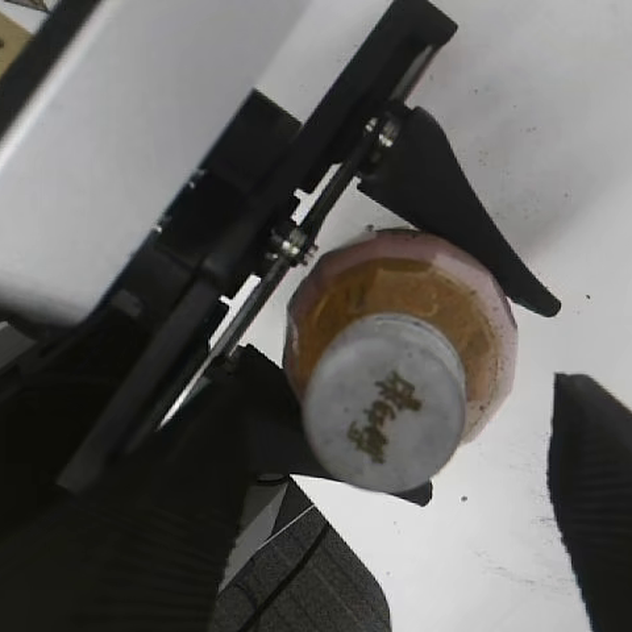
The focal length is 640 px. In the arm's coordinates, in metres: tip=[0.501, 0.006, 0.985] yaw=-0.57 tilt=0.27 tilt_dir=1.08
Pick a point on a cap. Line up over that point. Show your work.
Cap: pixel (383, 406)
Spot straight below the gripper: (401, 427)
Gap right in the image: about -0.003 m
Gap up in the image: about 0.009 m
Image right, in the arm's axes = (cos(yaw), sin(yaw)) = (cos(-0.57), sin(-0.57)) = (0.842, -0.540)
Image up, in the arm's axes = (-sin(yaw), cos(yaw)) = (0.540, 0.842)
Move = gap right * image right + gap up * image up = -0.003 * (0.842, -0.540) + 0.009 * (0.540, 0.842) = (0.002, 0.009) m
Target = tip + move = (0.501, 0.006) + (0.002, 0.009) = (0.503, 0.015) m
Distance to move = sqrt(0.002^2 + 0.009^2) = 0.009 m
Lined up to begin with (within 0.02 m)? 0.009 < 0.02, so yes
